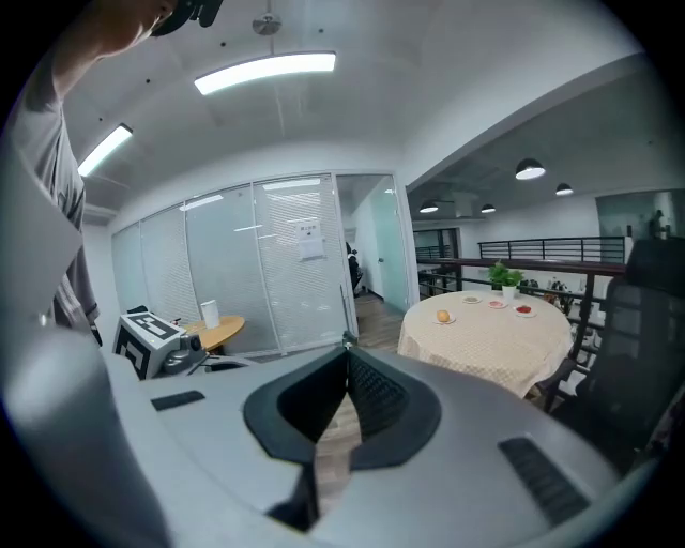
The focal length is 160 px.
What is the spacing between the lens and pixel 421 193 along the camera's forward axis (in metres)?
4.677

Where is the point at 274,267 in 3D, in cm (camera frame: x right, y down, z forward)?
(-94.4, -5.3, 199.8)

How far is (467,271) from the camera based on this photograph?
20.328 feet

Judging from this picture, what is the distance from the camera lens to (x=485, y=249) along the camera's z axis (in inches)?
240.22

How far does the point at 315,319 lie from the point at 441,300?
157.7 cm

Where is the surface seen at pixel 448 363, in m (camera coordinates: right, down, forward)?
(0.408, 0.371, 0.540)

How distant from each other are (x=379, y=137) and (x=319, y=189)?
135.1 cm

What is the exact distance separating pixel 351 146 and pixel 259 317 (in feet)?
9.141

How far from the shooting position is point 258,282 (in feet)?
6.474

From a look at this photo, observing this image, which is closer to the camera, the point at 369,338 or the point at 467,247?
the point at 369,338

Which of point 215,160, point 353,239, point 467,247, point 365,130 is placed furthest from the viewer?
point 467,247

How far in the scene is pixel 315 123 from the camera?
1.911 metres

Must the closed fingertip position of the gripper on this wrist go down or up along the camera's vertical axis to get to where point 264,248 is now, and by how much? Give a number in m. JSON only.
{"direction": "up", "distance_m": 0.342}

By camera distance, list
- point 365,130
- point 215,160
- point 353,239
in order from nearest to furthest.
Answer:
point 215,160, point 365,130, point 353,239

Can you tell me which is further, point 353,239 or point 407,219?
point 353,239

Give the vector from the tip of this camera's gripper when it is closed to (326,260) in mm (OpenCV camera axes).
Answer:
(-263, -192, 2015)

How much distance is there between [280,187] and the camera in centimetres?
194.5

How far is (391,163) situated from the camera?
220.6cm

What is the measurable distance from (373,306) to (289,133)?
3.525 meters

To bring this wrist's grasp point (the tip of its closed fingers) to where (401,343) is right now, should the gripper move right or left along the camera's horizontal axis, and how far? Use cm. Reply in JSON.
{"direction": "right", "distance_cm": 33.1}

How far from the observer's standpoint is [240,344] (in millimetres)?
1963

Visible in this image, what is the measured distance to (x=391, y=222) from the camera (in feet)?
8.427

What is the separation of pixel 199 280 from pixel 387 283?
3.116 m

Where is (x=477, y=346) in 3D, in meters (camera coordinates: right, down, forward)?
(0.570, 0.329, 0.561)

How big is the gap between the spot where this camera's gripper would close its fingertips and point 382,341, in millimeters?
2221

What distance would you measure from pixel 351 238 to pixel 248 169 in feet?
11.597

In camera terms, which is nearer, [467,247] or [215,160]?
[215,160]
